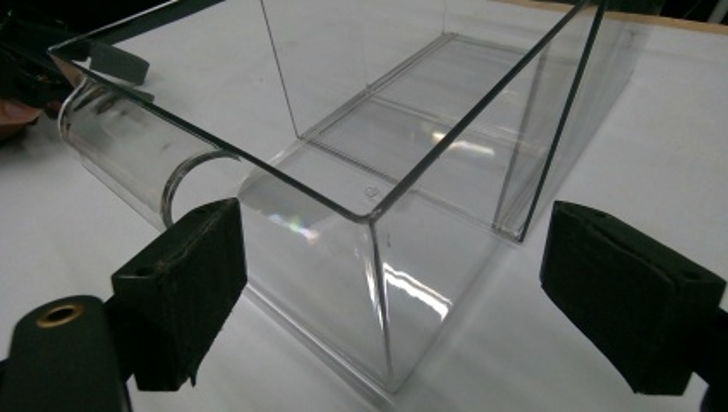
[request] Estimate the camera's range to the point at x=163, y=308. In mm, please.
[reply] Somewhere near 62 mm.
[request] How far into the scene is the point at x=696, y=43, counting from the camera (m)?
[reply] Looks like 0.292 m.
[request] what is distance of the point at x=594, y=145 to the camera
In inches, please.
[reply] It's about 8.7 in away.
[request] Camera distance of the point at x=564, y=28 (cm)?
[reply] 9.9 cm.
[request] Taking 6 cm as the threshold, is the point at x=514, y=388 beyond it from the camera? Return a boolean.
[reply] true
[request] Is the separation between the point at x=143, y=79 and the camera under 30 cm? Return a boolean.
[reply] true
